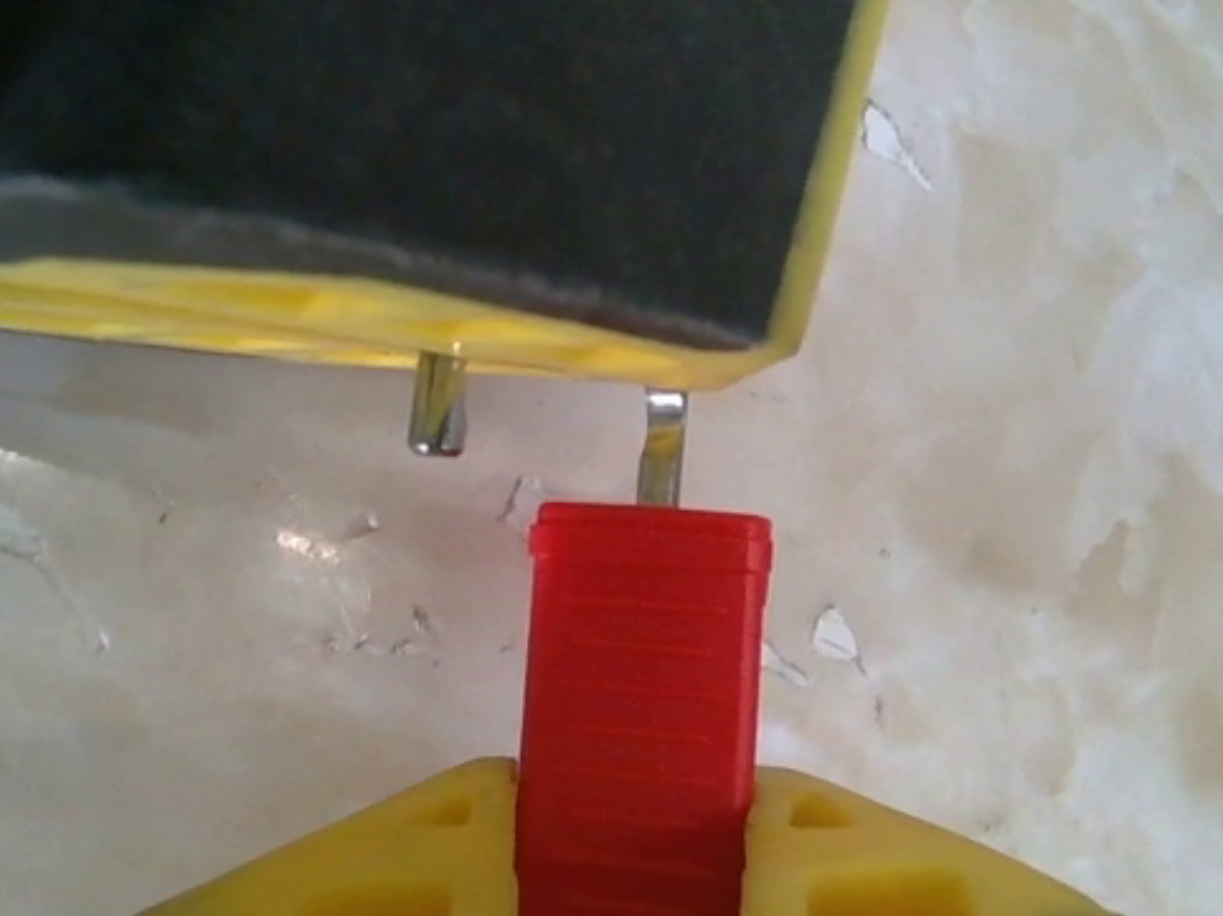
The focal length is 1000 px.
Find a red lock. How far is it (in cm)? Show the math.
Position in the image: (638, 716)
Edge pixels: (520, 771), (751, 782)
Size in the image = √((751 − 520)² + (782 − 771)²) = 231 px
Physical size ≈ 1.9 cm
Distance = focal length × physical size / size in the image = 1000 × 1.9 / 231 = 8.2 cm
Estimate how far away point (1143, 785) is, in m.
0.160
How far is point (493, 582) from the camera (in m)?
0.117
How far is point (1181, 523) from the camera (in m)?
0.168
